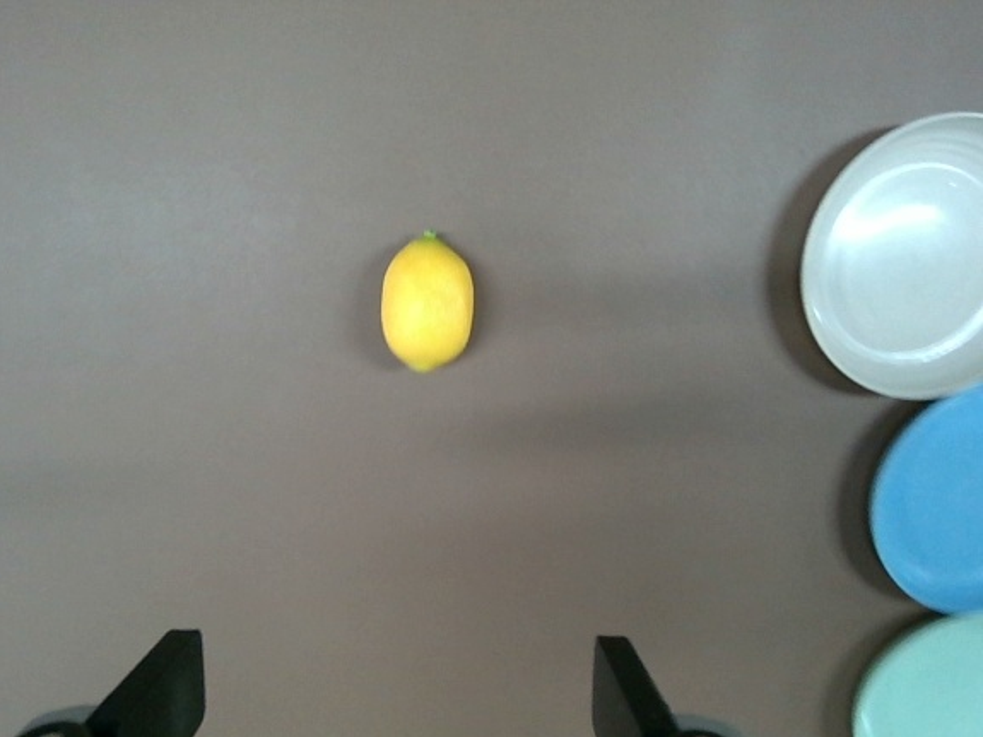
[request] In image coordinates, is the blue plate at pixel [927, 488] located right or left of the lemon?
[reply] right
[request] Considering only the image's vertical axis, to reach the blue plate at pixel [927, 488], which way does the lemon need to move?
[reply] down
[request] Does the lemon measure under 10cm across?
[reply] yes
